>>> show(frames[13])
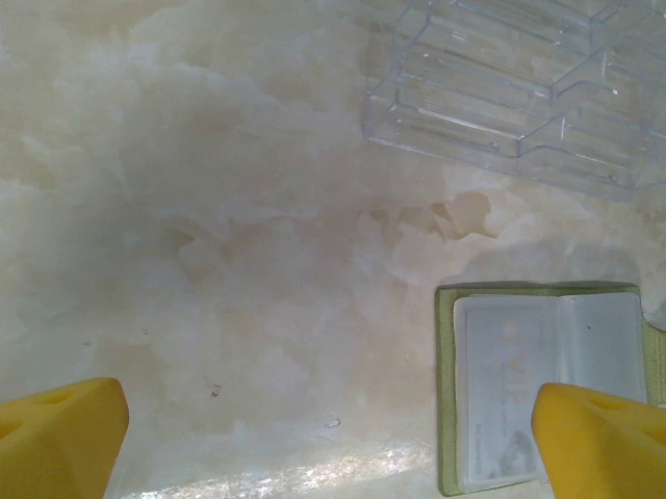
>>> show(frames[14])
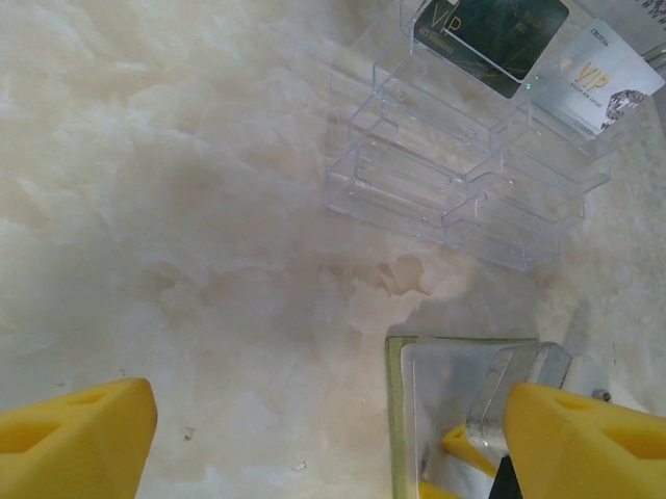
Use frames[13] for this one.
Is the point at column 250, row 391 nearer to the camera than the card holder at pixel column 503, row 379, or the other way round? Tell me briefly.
Closer: the point at column 250, row 391
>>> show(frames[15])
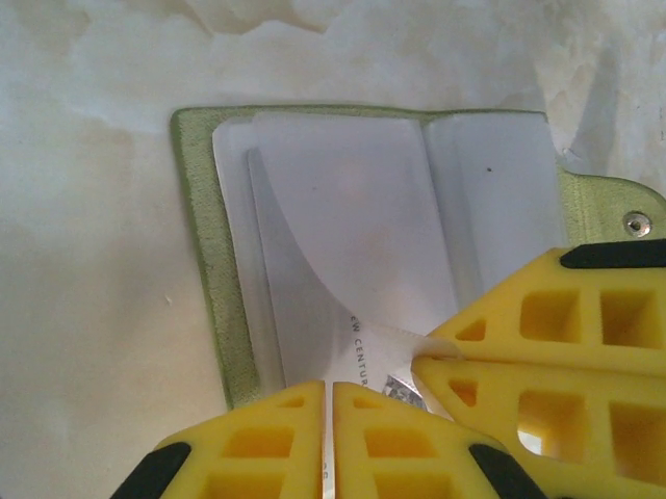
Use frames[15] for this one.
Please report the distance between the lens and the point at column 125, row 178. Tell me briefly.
0.089 metres.
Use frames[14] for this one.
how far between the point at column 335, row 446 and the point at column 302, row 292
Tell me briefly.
Best guess: 0.081 metres.
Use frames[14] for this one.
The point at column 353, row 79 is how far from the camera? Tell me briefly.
That's 0.283 metres.
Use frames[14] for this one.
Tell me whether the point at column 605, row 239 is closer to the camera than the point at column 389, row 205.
No.
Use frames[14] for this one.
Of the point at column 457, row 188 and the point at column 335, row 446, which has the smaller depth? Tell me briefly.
The point at column 335, row 446 is the nearer one.
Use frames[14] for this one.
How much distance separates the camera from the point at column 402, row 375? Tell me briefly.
0.238 metres, roughly.
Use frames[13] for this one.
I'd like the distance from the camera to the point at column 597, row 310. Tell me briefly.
Roughly 0.238 metres.
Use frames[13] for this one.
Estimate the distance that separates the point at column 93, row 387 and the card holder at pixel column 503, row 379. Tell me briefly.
About 0.196 metres, straight-line.
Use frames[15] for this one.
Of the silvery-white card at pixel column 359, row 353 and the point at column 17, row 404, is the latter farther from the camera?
No.
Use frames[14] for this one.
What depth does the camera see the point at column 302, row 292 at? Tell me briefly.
About 0.220 metres.
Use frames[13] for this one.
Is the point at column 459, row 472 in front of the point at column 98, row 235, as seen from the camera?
No.
